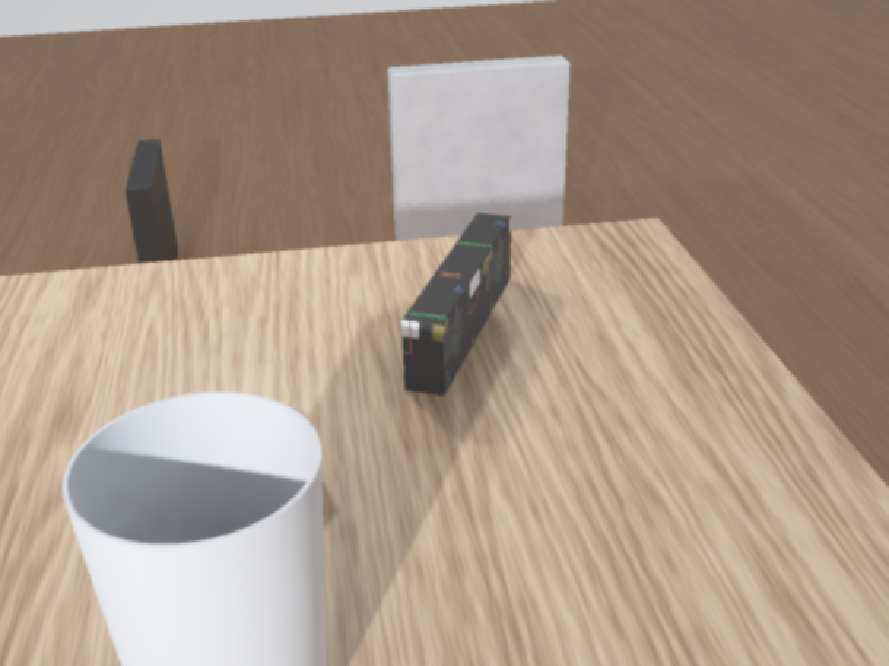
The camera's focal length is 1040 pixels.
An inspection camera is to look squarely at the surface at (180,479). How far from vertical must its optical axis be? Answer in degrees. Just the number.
87

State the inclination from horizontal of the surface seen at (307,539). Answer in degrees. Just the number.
87

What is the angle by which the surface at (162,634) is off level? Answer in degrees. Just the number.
87

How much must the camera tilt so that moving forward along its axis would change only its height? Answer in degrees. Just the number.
60

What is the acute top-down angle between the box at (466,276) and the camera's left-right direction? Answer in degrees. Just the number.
73

